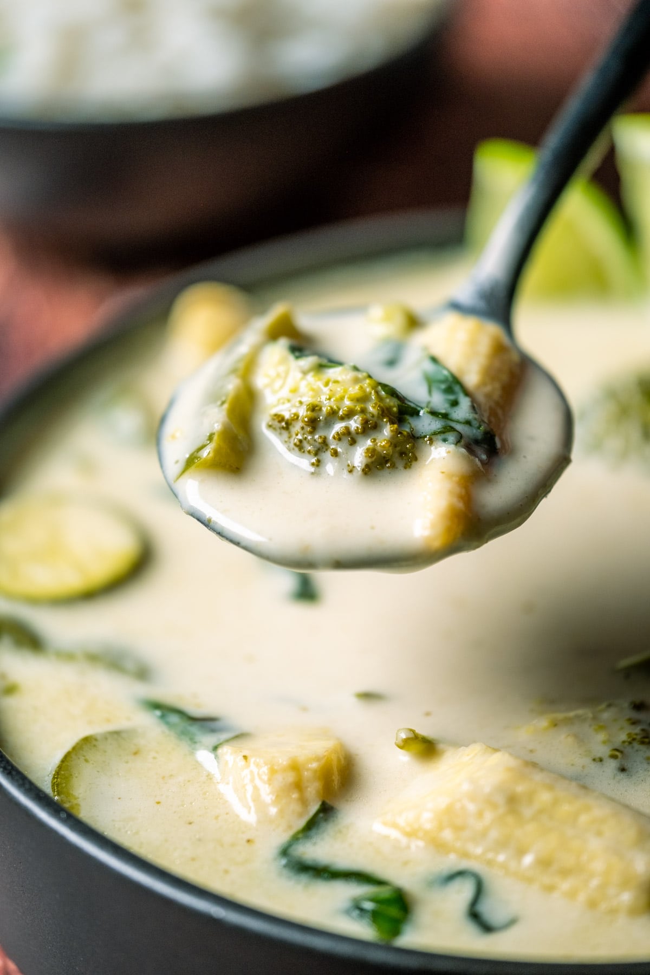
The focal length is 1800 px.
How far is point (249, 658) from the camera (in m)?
0.248
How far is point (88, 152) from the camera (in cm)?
34.7
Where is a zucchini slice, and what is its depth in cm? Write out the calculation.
Location: (92, 766)
Edge pixels: (57, 800), (140, 727)
Span in the image = sqrt((140 - 57)^2 + (800 - 727)^2) = 111 px
Physical span: about 1.4 cm
Distance = focal length * physical span / span in the image = 1800 * 1.4 / 111 = 22.7 cm
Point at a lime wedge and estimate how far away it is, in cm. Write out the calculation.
Location: (565, 236)
Edge pixels: (474, 164), (634, 291)
Span in the image = sqrt((634 - 474)^2 + (291 - 164)^2) = 204 px
Physical span: about 3.7 cm
Distance = focal length * physical span / span in the image = 1800 * 3.7 / 204 = 32.6 cm
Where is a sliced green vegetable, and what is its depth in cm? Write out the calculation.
Location: (234, 395)
Edge pixels: (177, 479), (279, 305)
Span in the image = sqrt((279 - 177)^2 + (479 - 305)^2) = 202 px
Physical span: about 2.6 cm
Distance = focal length * physical span / span in the image = 1800 * 2.6 / 202 = 23.2 cm
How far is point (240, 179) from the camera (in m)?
0.364
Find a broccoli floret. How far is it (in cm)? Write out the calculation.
Location: (333, 411)
Edge pixels: (259, 366), (415, 460)
Span in the image = sqrt((415 - 259)^2 + (460 - 366)^2) = 182 px
Physical span: about 2.3 cm
Distance = focal length * physical span / span in the image = 1800 * 2.3 / 182 = 22.7 cm
